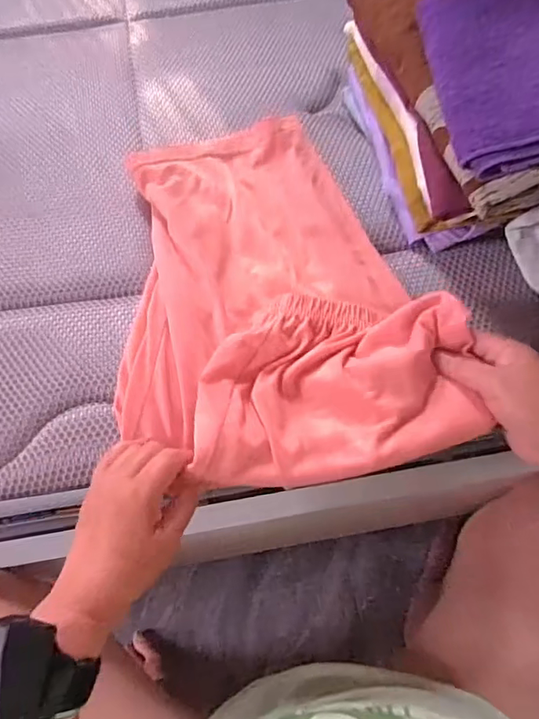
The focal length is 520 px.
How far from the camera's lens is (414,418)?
0.396 m

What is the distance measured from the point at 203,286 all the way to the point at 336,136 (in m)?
0.257

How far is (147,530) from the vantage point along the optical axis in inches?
12.98

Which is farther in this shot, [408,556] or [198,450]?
[408,556]

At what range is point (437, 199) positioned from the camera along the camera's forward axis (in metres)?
0.464

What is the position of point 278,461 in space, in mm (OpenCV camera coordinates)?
(5, 75, 378)

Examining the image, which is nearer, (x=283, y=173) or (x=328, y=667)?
(x=328, y=667)

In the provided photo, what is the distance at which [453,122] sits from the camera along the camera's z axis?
42.4 cm

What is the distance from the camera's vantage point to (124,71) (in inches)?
25.17

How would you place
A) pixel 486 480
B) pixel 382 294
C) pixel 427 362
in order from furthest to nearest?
pixel 486 480 > pixel 382 294 > pixel 427 362

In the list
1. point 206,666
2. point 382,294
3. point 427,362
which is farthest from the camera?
point 206,666

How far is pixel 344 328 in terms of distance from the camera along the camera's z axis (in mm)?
427

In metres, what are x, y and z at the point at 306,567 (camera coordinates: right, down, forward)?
(0.056, 0.337, 0.829)

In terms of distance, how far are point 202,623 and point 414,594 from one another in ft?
1.092

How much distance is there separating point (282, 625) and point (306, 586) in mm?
70

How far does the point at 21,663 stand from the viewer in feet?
0.859

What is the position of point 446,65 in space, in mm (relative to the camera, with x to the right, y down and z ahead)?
(136, -228, 427)

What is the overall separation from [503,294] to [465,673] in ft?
1.071

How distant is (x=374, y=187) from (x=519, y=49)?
6.28 inches

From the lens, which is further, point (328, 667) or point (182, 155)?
point (182, 155)

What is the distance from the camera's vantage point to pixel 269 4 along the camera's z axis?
686mm

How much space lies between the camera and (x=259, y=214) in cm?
51.3

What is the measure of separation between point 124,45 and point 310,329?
0.493 m
